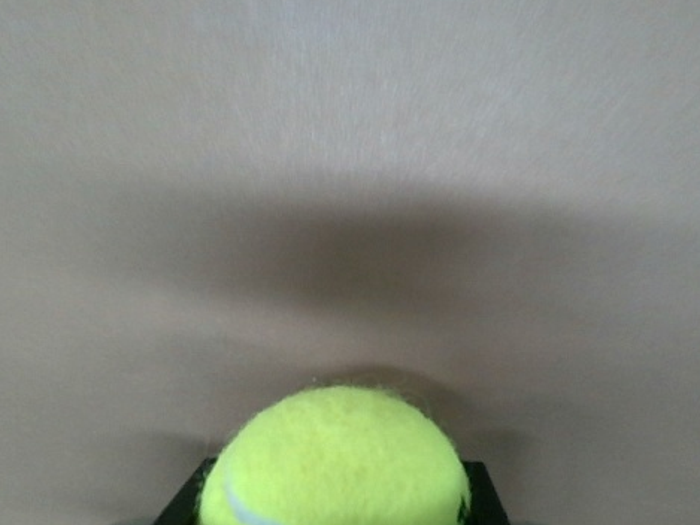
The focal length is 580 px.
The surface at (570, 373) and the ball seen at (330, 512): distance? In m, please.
0.081 m

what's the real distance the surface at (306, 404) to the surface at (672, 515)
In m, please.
0.118 m

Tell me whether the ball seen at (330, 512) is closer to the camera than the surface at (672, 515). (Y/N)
Y

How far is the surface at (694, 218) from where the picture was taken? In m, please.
0.153 m

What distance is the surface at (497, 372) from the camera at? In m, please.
0.165 m

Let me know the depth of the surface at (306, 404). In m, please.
0.150 m

